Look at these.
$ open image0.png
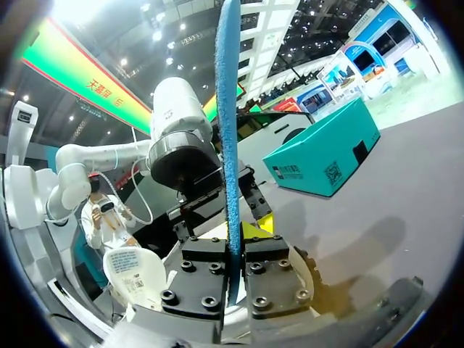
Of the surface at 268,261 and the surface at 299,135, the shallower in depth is the surface at 268,261.
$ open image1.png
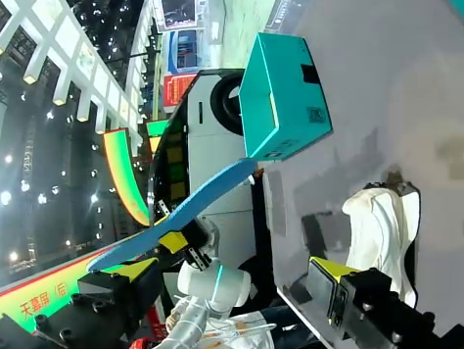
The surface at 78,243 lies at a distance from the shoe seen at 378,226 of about 715.8 cm.
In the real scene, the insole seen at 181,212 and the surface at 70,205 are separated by 679.0 cm, point to point.
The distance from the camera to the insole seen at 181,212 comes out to 22.9 cm.
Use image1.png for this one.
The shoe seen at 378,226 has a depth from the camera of 21.5 cm.
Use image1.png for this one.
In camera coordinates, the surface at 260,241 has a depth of 272.4 cm.
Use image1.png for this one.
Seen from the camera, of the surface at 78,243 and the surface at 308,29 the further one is the surface at 78,243.
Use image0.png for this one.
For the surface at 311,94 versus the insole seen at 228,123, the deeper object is the surface at 311,94.
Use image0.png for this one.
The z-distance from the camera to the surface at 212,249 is 7.3 cm.
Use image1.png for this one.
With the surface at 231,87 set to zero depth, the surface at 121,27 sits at 303.1 cm.
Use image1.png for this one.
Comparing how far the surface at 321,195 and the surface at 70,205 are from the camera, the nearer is the surface at 321,195.
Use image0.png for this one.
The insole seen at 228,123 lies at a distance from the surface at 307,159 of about 28.4 cm.
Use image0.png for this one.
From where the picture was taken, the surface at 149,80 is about 463.2 cm away.
